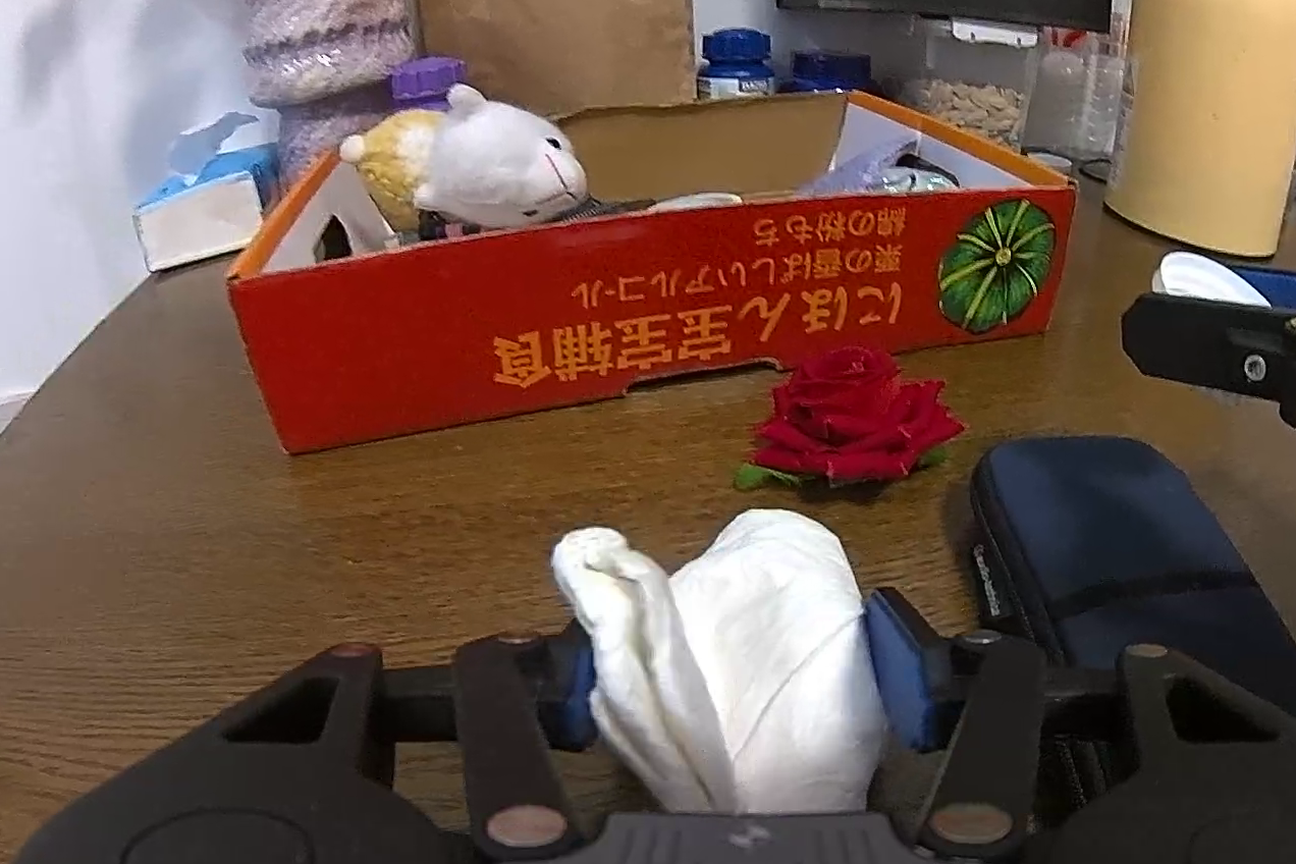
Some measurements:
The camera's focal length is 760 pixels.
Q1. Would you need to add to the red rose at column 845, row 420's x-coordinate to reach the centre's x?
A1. No

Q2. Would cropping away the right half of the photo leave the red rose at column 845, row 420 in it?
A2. No

